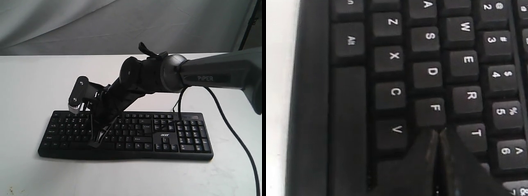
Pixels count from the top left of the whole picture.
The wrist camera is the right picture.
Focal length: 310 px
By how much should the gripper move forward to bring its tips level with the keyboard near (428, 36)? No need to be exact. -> approximately 6 cm
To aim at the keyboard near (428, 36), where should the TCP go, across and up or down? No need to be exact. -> 0 cm left / 4 cm up
